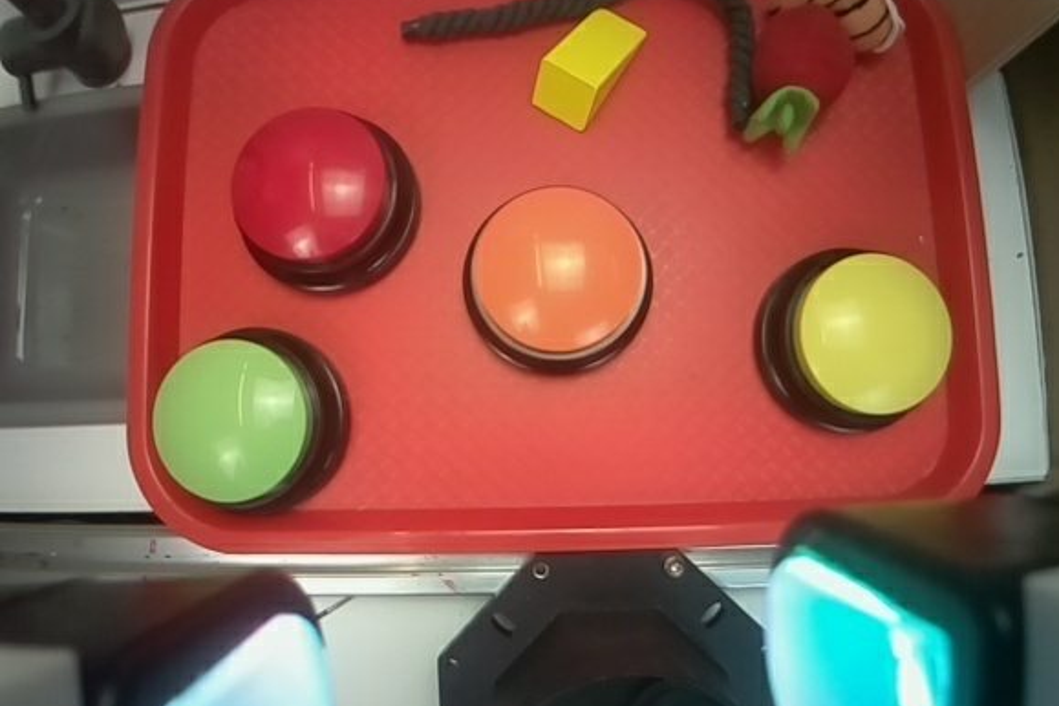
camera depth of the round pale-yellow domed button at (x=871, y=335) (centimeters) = 25.8
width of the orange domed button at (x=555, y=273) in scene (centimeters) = 8.0
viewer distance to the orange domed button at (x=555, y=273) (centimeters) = 25.6
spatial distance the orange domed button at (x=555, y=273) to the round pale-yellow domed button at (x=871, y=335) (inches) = 5.5
